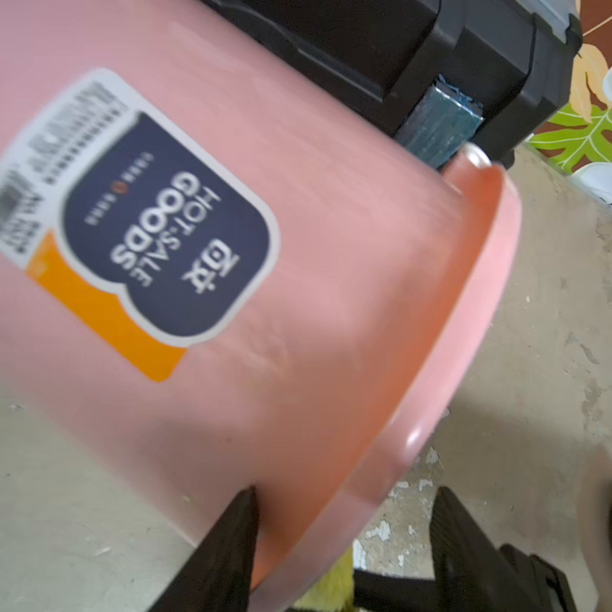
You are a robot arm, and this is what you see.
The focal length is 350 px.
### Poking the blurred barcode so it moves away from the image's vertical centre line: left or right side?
right

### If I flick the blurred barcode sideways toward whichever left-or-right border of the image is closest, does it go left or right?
left

